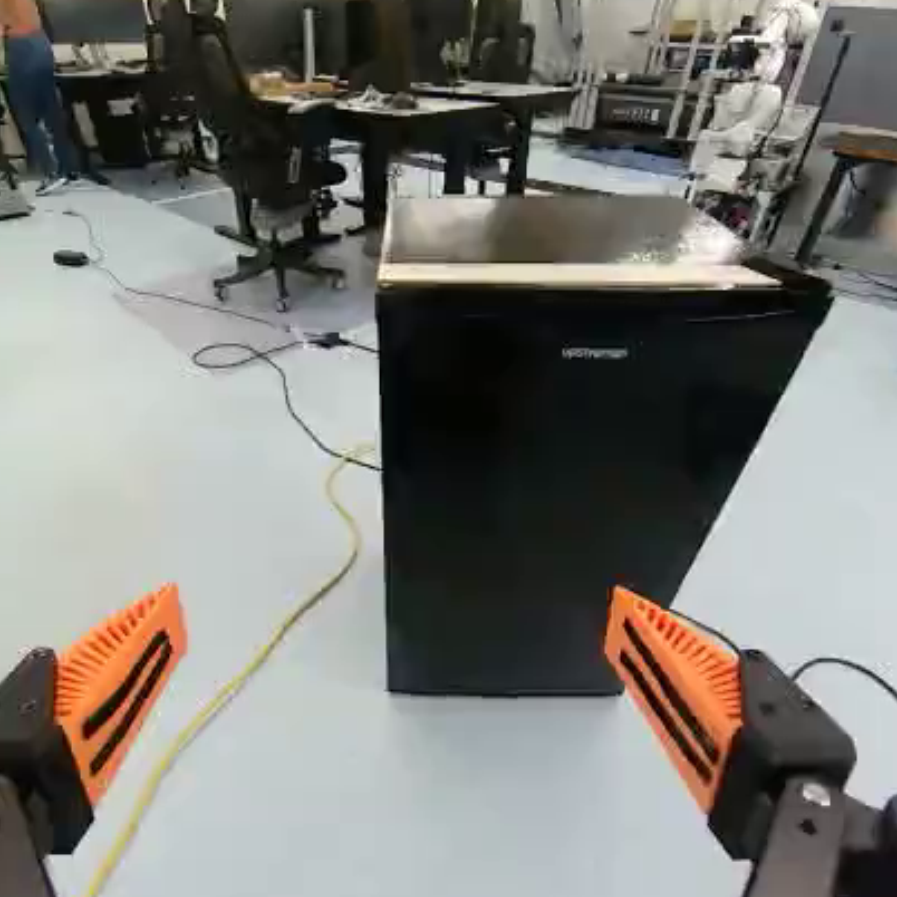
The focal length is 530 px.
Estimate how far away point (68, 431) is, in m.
1.743
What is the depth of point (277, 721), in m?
0.993
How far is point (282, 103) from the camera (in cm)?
178.4
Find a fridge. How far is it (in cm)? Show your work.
Position in the image: (587, 492)
Endpoints: (380, 444), (757, 444)
Apparent size = 757 - 380 = 377 px
Actual size ≈ 45.1 cm
Depth = focal length · actual size / apparent size = 530 · 45.1 / 377 = 63.4 cm
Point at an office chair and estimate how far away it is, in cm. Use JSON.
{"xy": [266, 186], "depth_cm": 205.5}
